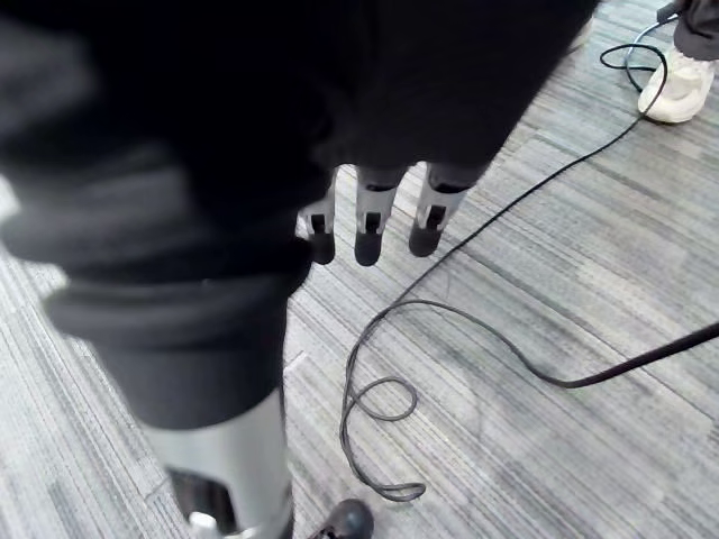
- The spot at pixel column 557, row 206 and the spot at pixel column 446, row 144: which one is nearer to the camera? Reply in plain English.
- Measured from the camera, the closer of the spot at pixel column 557, row 206 and the spot at pixel column 446, row 144 is the spot at pixel column 446, row 144.
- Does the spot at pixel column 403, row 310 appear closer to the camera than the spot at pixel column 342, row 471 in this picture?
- Nope
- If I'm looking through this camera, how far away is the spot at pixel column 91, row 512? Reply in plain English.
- In camera coordinates, the spot at pixel column 91, row 512 has a depth of 18.9in.
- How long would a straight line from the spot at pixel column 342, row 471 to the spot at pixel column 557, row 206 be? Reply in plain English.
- The direct distance between the spot at pixel column 342, row 471 and the spot at pixel column 557, row 206 works out to 22.2in.
